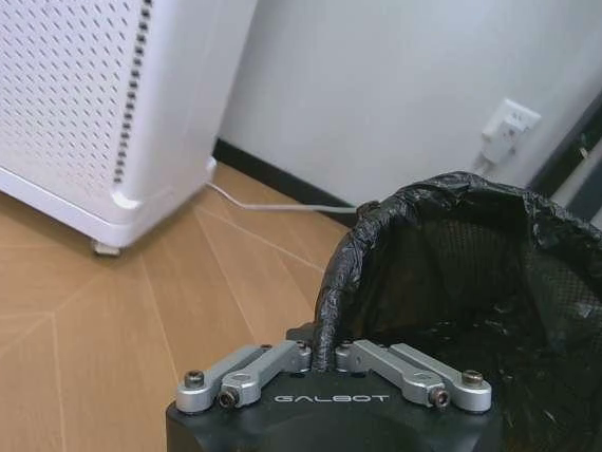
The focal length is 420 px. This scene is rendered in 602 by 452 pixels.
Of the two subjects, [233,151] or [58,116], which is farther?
[233,151]

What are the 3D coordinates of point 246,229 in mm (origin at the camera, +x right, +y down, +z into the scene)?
(-121, 9, 920)

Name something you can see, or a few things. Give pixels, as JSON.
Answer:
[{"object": "bin", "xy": [465, 276]}]

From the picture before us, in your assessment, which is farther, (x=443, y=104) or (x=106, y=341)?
(x=443, y=104)

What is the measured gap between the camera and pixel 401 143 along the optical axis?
0.972 meters

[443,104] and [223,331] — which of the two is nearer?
[223,331]

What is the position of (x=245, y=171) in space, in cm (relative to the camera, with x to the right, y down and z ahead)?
(-14.9, -14.4, 111.7)

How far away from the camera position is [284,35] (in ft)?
3.100

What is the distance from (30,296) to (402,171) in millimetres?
788

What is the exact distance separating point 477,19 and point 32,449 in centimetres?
99.2

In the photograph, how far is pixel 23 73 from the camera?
21.26 inches

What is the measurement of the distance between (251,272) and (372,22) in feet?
1.900

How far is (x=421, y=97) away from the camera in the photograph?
0.919 meters

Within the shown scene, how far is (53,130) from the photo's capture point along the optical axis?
0.569m

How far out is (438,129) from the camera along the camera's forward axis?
93.6cm

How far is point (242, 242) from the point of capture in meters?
0.878

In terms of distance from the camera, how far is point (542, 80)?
843mm

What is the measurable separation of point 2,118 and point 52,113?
0.294ft
